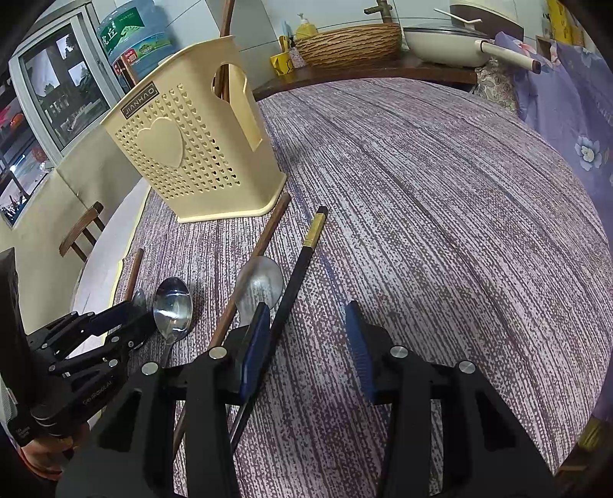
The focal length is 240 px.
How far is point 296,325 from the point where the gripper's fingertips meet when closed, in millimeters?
13

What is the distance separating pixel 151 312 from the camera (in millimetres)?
156

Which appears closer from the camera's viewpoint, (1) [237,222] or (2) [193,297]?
(2) [193,297]

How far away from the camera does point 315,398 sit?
4.07 inches

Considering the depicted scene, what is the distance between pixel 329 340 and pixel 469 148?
0.761ft

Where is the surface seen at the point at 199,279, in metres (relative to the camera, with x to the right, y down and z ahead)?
(-0.090, 0.027, 0.181)

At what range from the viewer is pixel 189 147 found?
156 millimetres

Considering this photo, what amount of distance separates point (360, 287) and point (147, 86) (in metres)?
0.203

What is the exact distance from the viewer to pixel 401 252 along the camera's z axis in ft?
0.468

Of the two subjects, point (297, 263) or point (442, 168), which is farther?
point (442, 168)

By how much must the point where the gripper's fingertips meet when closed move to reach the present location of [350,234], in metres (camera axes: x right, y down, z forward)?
(0.030, -0.046, 0.036)

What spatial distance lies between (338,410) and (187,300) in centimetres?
12.2

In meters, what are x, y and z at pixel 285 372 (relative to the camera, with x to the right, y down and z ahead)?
(-0.012, 0.069, 0.117)

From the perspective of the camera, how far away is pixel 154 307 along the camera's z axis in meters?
0.149

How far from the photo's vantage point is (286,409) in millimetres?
103

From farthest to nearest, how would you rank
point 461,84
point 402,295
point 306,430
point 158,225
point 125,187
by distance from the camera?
point 125,187 → point 461,84 → point 158,225 → point 402,295 → point 306,430

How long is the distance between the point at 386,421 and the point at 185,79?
225 millimetres

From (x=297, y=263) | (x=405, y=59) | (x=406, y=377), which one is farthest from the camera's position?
(x=405, y=59)

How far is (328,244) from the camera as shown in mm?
165

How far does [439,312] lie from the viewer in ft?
0.366

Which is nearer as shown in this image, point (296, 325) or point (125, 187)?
point (296, 325)

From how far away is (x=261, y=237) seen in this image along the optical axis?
18.2 centimetres

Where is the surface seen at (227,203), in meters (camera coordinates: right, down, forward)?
(-0.074, -0.041, 0.207)

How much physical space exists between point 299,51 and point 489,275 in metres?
0.846

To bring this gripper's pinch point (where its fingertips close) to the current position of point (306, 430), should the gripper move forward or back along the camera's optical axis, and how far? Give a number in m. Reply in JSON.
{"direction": "back", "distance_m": 0.036}

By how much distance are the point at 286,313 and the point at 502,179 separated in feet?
0.704

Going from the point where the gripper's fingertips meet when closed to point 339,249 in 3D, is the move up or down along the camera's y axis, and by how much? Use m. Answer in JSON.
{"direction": "up", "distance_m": 0.035}
